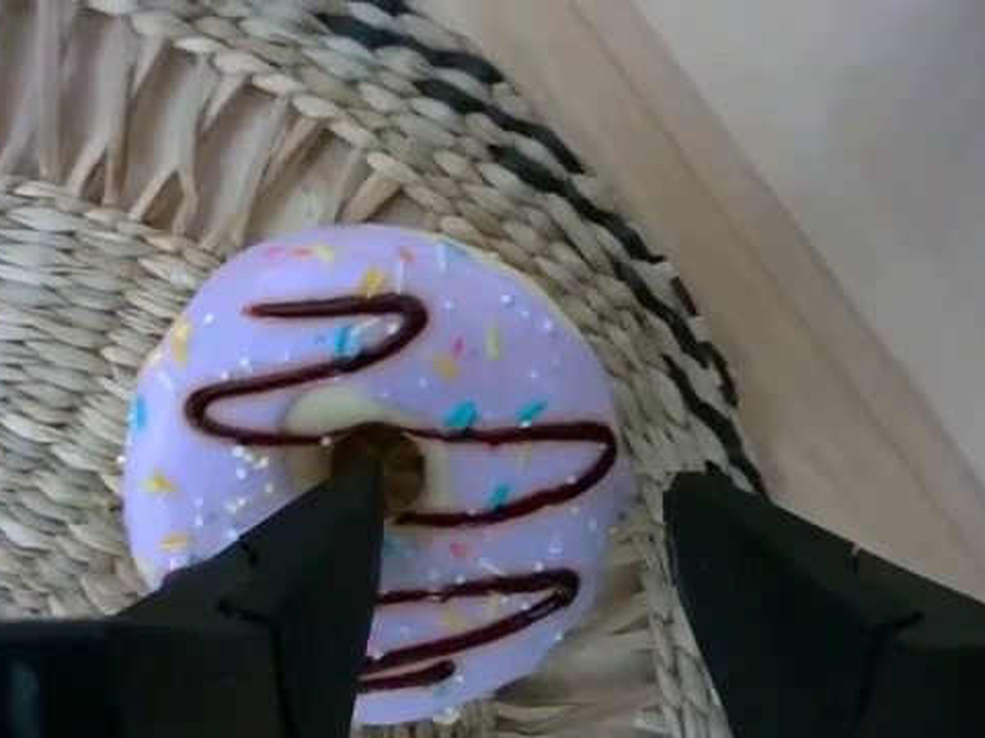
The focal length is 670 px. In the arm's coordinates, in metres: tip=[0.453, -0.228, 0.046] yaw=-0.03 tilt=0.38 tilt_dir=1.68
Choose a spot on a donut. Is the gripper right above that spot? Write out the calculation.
Donut: pixel (364, 331)
Going straight down, the gripper lands at: (533, 490)
Error right in the image ≈ -0.025 m
Error up in the image ≈ 0.025 m
Image right, in the arm's axes = (cos(yaw), sin(yaw)) = (cos(-0.03), sin(-0.03)) = (1.000, -0.030)
Image up, in the arm's axes = (-sin(yaw), cos(yaw)) = (0.030, 1.000)
Move = error right × image right + error up × image up = -0.025 × (1.000, -0.030) + 0.025 × (0.030, 1.000) = (-0.024, 0.026) m
Goal = tip + move = (0.453, -0.228) + (-0.024, 0.026) = (0.429, -0.202) m
Length of the move = √((-0.024)² + 0.026²) = 0.035 m
Lined up (within 0.02 m)? 0.035 ≥ 0.02, so no
